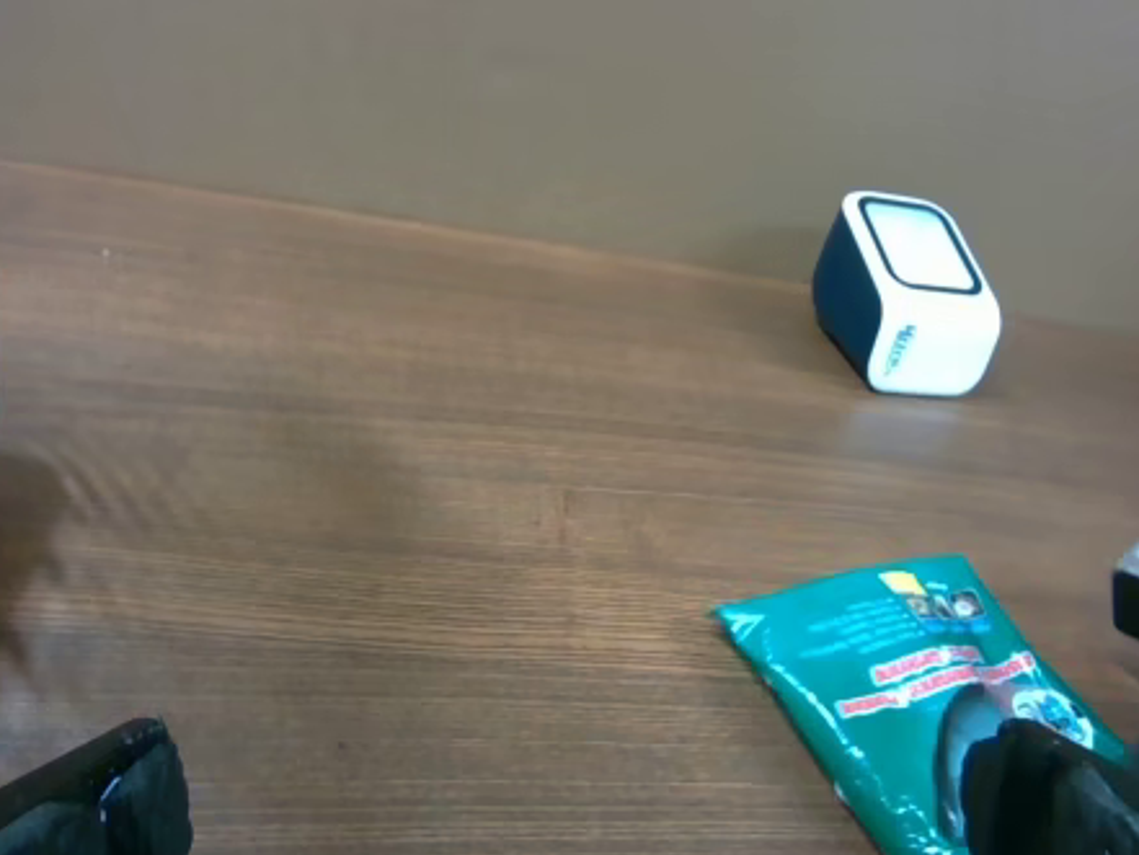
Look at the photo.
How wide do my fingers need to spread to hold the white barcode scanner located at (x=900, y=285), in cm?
11 centimeters.

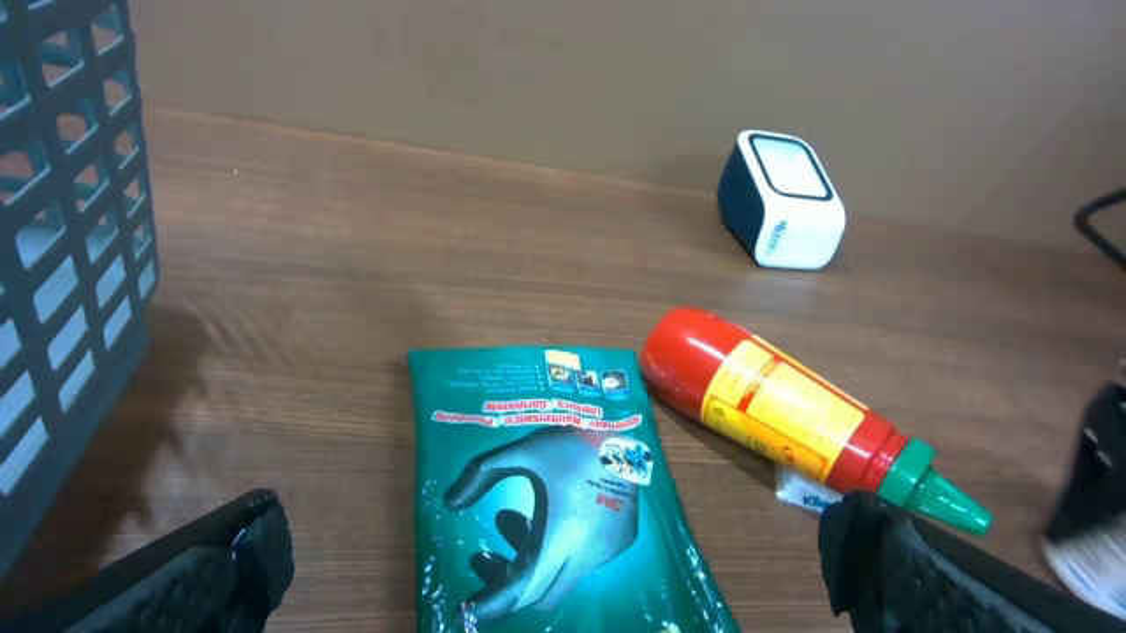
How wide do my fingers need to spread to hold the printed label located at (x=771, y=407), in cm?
5 centimeters.

